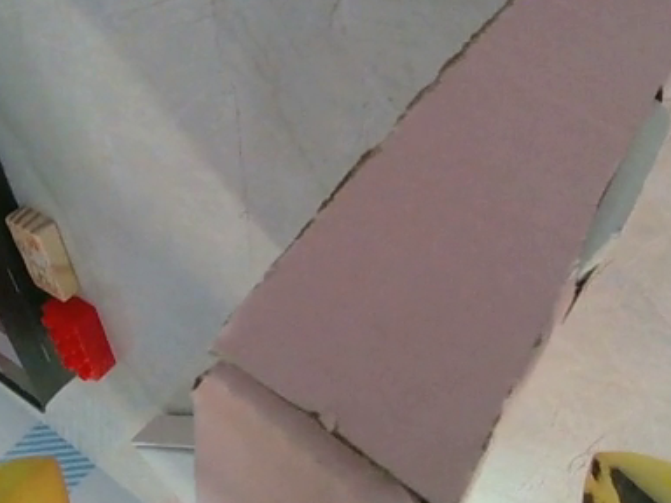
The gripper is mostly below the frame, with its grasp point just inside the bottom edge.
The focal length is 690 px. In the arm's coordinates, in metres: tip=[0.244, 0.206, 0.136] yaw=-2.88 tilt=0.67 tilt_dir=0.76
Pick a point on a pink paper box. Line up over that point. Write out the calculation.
Pink paper box: pixel (380, 350)
Going straight down, the gripper lands at: (612, 82)
Gap right in the picture: about 0.000 m
Gap up in the picture: about 0.016 m (as if seen from straight overhead; perspective puts the point's pixel below the landing spot)
Picture right, in the arm's axes = (cos(yaw), sin(yaw)) = (cos(-2.88), sin(-2.88)) = (-0.966, -0.259)
Picture up, in the arm's axes = (-sin(yaw), cos(yaw)) = (0.259, -0.966)
Move = gap right * picture right + gap up * picture up = 0.000 * (-0.966, -0.259) + 0.016 * (0.259, -0.966) = (0.004, -0.015) m
Goal = tip + move = (0.244, 0.206) + (0.004, -0.015) = (0.248, 0.191) m
Length of the move = sqrt(0.004^2 + (-0.015)^2) = 0.016 m
Lined up before moving (within 0.02 m)? 0.016 < 0.02, so yes
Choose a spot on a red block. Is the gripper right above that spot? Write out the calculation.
Red block: pixel (72, 323)
Going straight down, the gripper lands at: (612, 82)
Gap right in the picture: about -0.267 m
Gap up in the picture: about -0.255 m
Picture right, in the arm's axes = (cos(yaw), sin(yaw)) = (cos(-2.88), sin(-2.88)) = (-0.966, -0.259)
Picture up, in the arm's axes = (-sin(yaw), cos(yaw)) = (0.259, -0.966)
Move = gap right * picture right + gap up * picture up = -0.267 * (-0.966, -0.259) + (-0.255) * (0.259, -0.966) = (0.192, 0.315) m
Goal = tip + move = (0.244, 0.206) + (0.192, 0.315) = (0.436, 0.521) m
Length of the move = sqrt(0.192^2 + 0.315^2) = 0.369 m
Lined up (within 0.02 m)? 0.369 >= 0.02, so no
